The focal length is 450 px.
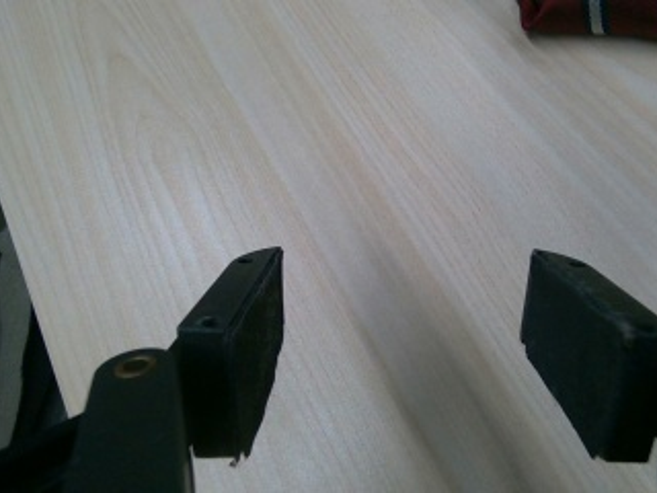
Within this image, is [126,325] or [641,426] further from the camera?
[126,325]

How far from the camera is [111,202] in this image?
7.16 inches

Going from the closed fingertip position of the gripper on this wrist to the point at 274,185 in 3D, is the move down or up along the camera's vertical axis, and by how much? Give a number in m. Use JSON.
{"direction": "up", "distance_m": 0.029}

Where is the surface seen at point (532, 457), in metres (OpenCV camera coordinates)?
(0.059, 0.061, 0.125)

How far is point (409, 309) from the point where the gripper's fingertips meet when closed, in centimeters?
3.6

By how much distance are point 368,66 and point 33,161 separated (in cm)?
14.6

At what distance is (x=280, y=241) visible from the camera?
160 millimetres

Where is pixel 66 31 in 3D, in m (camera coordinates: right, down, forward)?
(-0.119, -0.098, 0.211)

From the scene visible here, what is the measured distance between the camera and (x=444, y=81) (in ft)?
0.526

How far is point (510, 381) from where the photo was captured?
13.1 cm

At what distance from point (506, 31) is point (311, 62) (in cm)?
7.4

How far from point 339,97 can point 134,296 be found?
0.106m

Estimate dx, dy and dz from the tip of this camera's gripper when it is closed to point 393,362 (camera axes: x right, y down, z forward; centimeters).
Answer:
(0.4, 3.0, 3.0)

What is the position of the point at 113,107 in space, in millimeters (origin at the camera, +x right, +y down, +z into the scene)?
(-90, -58, 194)

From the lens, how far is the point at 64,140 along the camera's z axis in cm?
19.5

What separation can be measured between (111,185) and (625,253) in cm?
18.7

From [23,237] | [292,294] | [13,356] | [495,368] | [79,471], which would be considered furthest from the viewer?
[13,356]

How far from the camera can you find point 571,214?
13.9cm

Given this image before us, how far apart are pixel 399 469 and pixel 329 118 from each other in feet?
0.401

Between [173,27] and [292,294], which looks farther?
[173,27]

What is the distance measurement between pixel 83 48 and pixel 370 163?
0.477ft

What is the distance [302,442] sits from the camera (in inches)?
5.57

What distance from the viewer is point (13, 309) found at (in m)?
0.258

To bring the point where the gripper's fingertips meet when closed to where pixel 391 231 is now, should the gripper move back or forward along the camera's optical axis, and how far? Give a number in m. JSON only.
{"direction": "forward", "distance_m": 0.040}

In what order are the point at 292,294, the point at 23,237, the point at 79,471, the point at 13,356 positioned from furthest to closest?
the point at 13,356
the point at 23,237
the point at 292,294
the point at 79,471

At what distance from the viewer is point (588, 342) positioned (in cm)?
7.3

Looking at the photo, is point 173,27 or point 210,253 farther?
point 173,27
